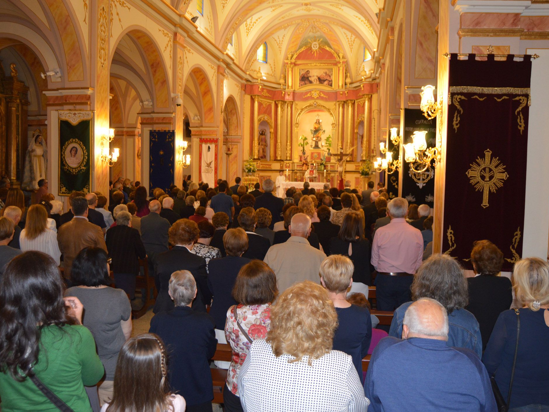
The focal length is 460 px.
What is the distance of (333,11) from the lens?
76.5 ft

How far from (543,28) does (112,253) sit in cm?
606

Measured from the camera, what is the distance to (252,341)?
9.68ft

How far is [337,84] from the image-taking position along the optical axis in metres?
27.6

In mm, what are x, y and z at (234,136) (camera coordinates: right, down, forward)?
(-2193, -3757, 25100)

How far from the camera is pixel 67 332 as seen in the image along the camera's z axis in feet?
7.22

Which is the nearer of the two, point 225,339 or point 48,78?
point 225,339

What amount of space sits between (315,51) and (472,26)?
23766 mm

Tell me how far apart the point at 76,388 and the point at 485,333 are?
286 cm

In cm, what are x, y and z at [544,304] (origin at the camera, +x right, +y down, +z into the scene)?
(165, 60, 277)

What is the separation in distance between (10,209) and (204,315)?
364cm

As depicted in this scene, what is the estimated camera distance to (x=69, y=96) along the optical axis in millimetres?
10773

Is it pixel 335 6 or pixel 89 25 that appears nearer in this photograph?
pixel 89 25

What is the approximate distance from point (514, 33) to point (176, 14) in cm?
1207

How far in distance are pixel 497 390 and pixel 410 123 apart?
24.8ft

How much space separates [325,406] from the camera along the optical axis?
206 cm

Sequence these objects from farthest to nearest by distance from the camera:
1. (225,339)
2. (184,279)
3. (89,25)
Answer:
1. (89,25)
2. (225,339)
3. (184,279)

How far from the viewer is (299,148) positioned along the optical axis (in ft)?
94.0

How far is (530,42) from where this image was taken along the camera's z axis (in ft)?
18.2

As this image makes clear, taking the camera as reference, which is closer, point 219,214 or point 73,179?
point 219,214

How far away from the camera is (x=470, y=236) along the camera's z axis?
5300mm

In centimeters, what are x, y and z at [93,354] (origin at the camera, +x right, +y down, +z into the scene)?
(-89, 73, 230)

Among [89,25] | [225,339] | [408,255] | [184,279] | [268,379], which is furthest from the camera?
[89,25]
